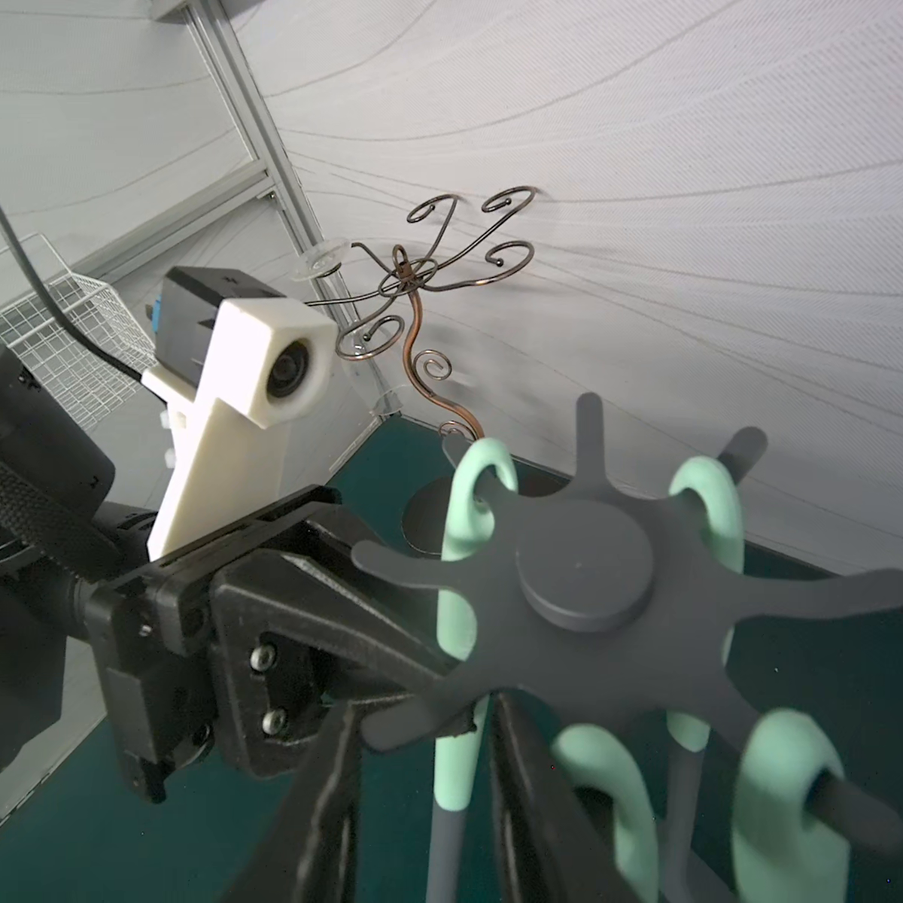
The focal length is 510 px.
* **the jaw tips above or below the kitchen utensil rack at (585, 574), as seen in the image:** Below.
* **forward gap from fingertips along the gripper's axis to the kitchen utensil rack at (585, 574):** 0.024 meters.
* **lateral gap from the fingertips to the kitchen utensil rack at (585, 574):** 0.036 meters right.
